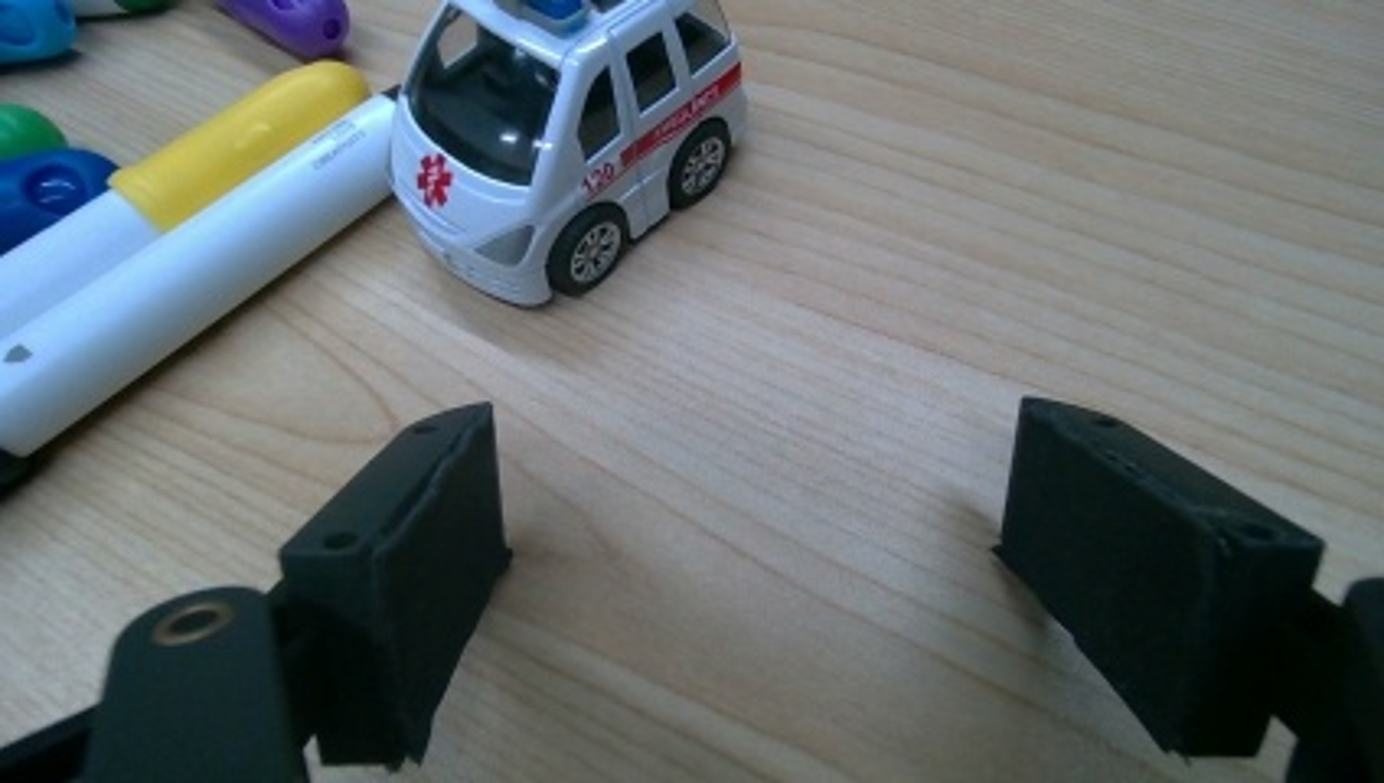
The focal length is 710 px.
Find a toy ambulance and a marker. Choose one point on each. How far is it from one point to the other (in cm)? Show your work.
Toy ambulance: pixel (569, 122), depth ~ 10.6 cm
Marker: pixel (109, 334), depth ~ 10.7 cm
Offset in the image plane ~ 7.7 cm
Depth offset = 10.7 - 10.6 = 0.1 cm
Total distance = sqrt(offset in the image plane**2 + depth offset**2) = sqrt(7.7**2 + 0.1**2) = 7.7 cm
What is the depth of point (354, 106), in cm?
13.7
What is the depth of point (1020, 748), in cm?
9.0
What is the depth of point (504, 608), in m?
0.100
